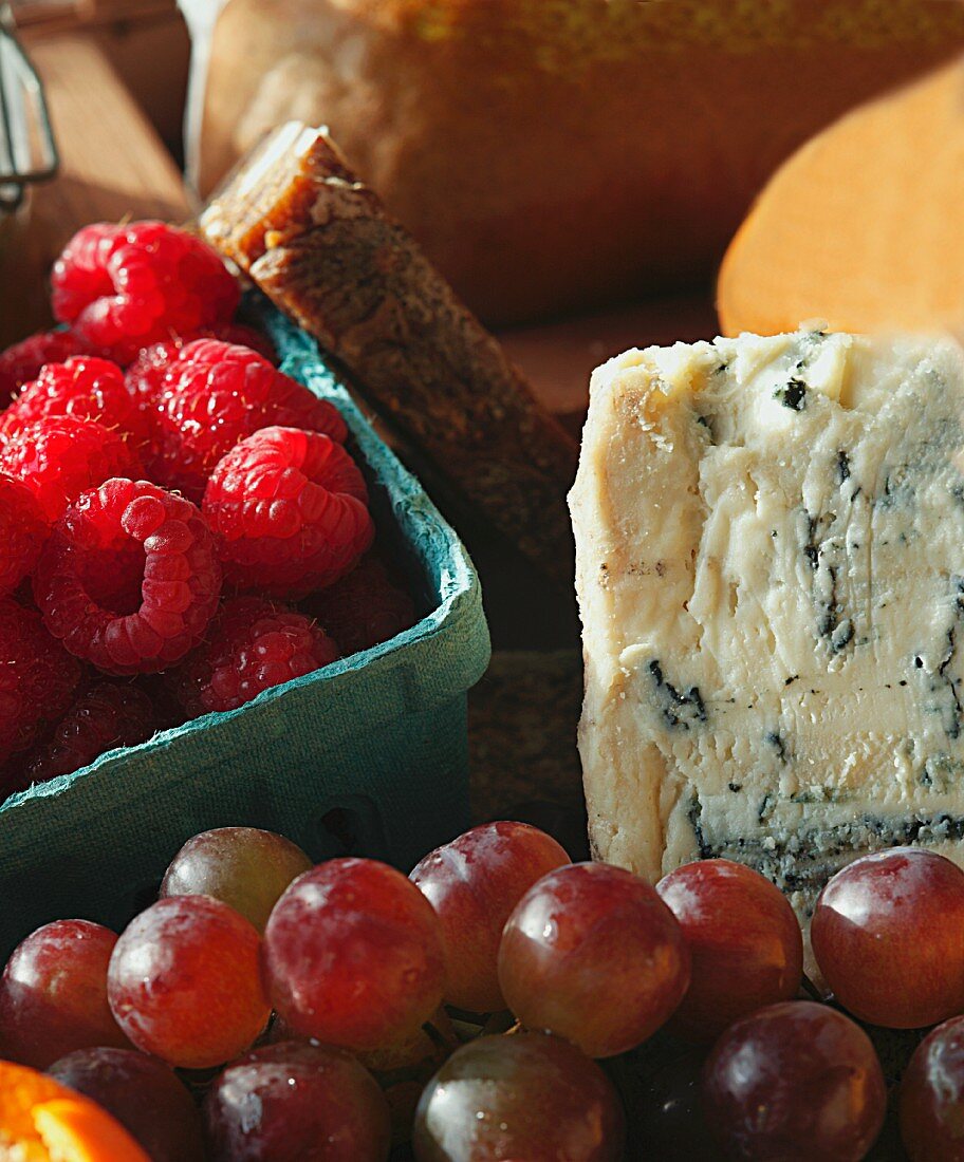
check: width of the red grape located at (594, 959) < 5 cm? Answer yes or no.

yes

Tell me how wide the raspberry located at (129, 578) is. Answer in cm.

Maybe 2.3 cm.

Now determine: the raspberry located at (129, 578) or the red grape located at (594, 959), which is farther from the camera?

That's the raspberry.

